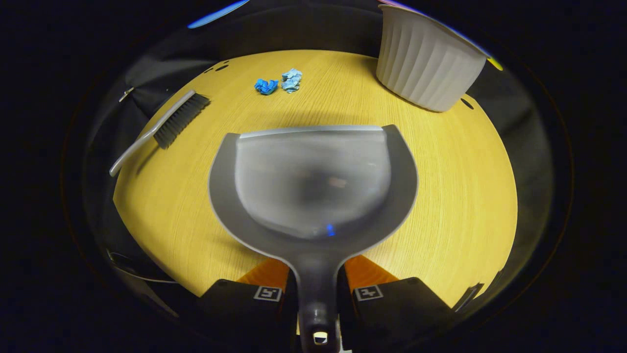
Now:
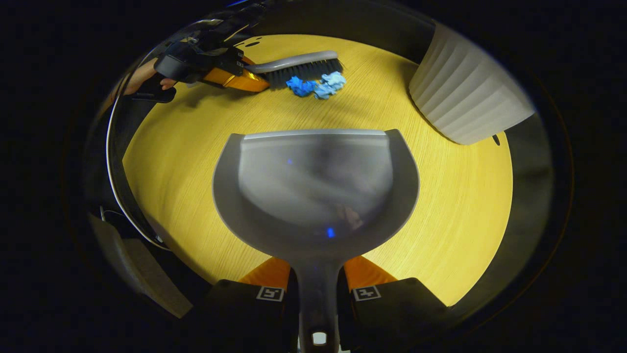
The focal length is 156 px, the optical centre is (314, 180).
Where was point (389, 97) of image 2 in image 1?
[363, 87]
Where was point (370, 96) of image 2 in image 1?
[346, 89]
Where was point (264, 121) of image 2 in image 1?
[251, 127]
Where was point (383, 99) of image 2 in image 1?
[358, 90]
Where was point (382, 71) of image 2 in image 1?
[349, 68]
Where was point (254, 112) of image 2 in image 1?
[239, 121]
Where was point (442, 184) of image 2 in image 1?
[442, 148]
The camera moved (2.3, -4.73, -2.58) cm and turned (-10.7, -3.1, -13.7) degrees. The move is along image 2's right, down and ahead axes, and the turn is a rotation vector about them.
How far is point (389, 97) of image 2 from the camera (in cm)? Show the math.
Match in image 1: (363, 87)
Lens distortion: too large to triangulate
Depth by eye: about 23.2 cm
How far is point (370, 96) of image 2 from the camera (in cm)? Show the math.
Match in image 1: (346, 89)
Lens distortion: too large to triangulate
Depth by eye: about 23.3 cm
